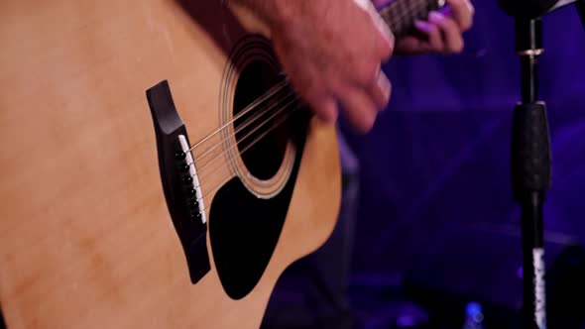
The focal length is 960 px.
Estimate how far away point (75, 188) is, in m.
0.64
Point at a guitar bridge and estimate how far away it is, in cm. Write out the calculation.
Position in the image: (179, 179)
Edges: (160, 82), (201, 276)
Span in pixels = √((201 − 160)² + (276 − 82)²) = 198 px
Real span ≈ 14.6 cm
Distance from the camera = focal length × real span ÷ span in pixels = 960 × 14.6 ÷ 198 = 70.8 cm
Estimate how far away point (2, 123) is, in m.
0.60
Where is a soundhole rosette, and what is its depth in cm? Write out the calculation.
Position in the image: (257, 119)
Edges: (249, 38), (265, 196)
Span in pixels = √((265 − 249)² + (196 − 38)²) = 159 px
Real span ≈ 13.5 cm
Distance from the camera = focal length × real span ÷ span in pixels = 960 × 13.5 ÷ 159 = 81.5 cm
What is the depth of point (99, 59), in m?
0.65
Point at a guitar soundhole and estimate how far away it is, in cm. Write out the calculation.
Position in the image: (261, 120)
Edges: (257, 60), (264, 179)
Span in pixels = √((264 − 257)² + (179 − 60)²) = 119 px
Real span ≈ 10.2 cm
Distance from the camera = focal length × real span ÷ span in pixels = 960 × 10.2 ÷ 119 = 82.3 cm
